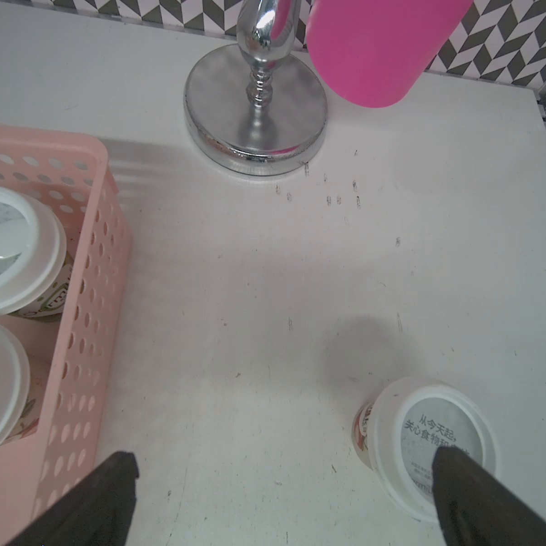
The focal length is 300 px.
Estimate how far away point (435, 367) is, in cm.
26.6
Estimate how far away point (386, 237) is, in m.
0.30
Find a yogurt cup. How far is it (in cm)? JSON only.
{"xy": [20, 285], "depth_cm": 16.6}
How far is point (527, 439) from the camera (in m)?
0.26
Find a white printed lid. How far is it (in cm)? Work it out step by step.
Pixel: (423, 416)
Edges: (379, 477), (475, 406)
Size in pixels = √((475 − 379)² + (477 − 406)²) = 119 px
Physical size ≈ 6.9 cm
Depth = focal length × physical size ÷ size in pixels = 300 × 6.9 ÷ 119 = 17.4 cm
